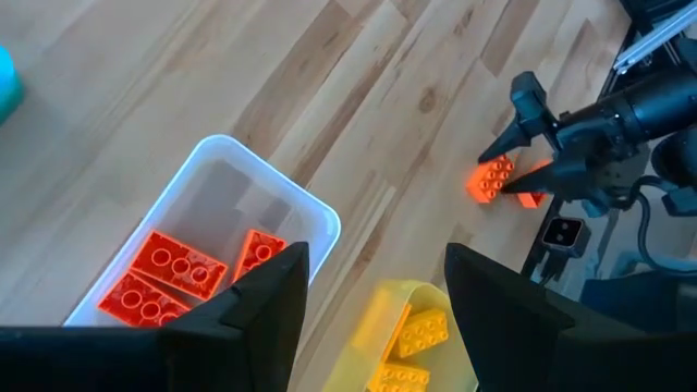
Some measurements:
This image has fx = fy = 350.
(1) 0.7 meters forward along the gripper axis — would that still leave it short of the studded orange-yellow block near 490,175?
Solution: no
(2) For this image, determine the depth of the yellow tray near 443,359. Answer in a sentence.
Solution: From the viewpoint of this photo, the yellow tray is 0.426 meters away.
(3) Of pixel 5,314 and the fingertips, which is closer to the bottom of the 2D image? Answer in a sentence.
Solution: Pixel 5,314 is closer to the bottom edge than the fingertips.
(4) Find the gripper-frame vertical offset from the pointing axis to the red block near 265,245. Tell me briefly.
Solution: Move the gripper 0.086 meters down.
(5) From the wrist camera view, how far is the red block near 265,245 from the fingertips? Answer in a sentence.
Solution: The Euclidean distance from the gripper fingertips to the red block near 265,245 is 0.213 meters.
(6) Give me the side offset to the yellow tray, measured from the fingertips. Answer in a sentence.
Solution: To be in line with the yellow tray, the fingertips should slide 0.102 meters to the right.
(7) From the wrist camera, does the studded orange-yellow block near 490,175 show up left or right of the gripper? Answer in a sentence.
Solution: Aligning the TCP with the studded orange-yellow block near 490,175 requires a shift to the right.
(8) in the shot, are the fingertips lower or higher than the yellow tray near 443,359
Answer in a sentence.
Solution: The fingertips are higher in the shot.
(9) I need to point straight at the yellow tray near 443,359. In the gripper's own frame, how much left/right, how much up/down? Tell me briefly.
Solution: You'd move 0.102 meters to the right and 0.273 meters down.
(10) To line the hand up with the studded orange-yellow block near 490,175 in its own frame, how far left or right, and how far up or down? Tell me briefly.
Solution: Move 0.162 meters to the right and 0.066 meters down.
